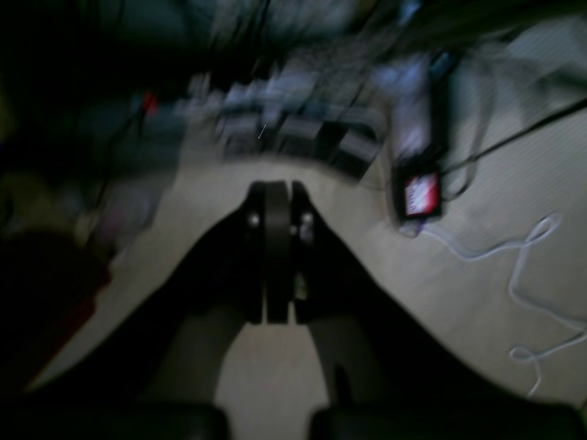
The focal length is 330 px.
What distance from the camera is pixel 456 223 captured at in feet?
0.844

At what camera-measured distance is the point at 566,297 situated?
0.275m

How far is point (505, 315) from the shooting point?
282mm

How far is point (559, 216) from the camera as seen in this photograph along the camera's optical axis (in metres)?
0.251

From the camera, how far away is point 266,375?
285 millimetres

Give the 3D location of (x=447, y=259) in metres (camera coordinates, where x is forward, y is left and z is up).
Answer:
(0.268, -0.120, -0.031)

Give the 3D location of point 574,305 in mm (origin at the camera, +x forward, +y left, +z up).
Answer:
(278, -226, -69)

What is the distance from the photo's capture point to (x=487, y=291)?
276mm

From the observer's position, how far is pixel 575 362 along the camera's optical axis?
0.979 ft

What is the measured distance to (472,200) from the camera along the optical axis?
251 millimetres

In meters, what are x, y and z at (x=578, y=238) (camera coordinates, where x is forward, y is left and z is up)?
(0.257, -0.211, -0.014)

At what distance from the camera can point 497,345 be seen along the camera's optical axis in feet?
0.963
